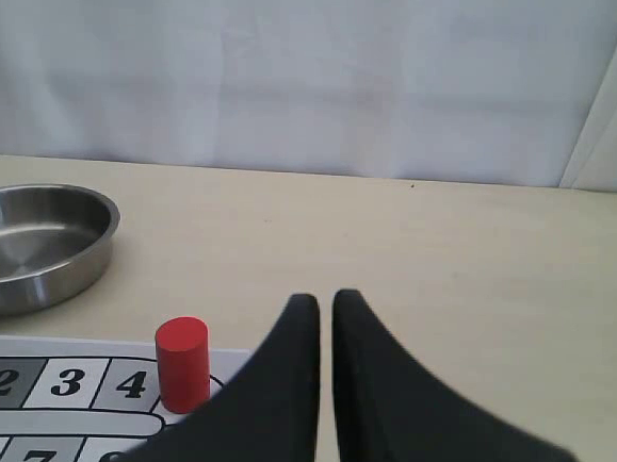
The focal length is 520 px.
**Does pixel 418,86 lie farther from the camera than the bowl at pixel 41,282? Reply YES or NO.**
YES.

